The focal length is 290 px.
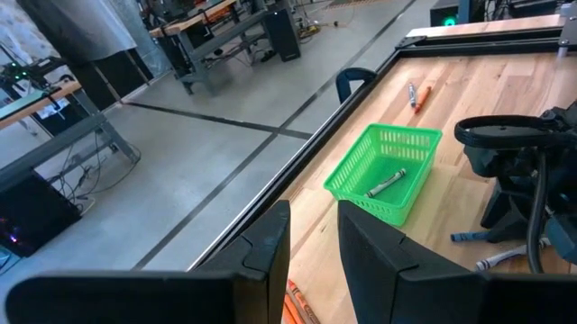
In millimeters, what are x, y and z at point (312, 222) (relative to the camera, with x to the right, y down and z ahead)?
(33, 86, 432)

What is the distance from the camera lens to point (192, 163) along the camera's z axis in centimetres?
249.6

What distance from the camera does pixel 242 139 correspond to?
252.4cm

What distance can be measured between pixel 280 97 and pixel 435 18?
1.475 metres

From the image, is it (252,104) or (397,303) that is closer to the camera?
(397,303)

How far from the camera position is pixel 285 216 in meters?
0.089

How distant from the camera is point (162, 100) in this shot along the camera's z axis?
4156 millimetres

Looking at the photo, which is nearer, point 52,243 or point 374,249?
point 374,249

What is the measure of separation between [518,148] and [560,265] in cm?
14.9

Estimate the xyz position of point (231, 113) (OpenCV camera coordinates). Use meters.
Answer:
(-0.612, -0.524, 3.028)

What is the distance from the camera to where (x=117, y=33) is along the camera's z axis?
4303 millimetres

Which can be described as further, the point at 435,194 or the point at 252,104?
the point at 252,104

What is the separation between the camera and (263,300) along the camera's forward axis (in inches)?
2.15

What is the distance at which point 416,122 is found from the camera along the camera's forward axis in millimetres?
527

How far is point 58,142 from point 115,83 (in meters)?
2.737

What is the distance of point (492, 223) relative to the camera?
0.328 metres

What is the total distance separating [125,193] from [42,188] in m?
0.571

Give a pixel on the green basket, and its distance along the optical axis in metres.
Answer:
[361,180], 0.456 metres
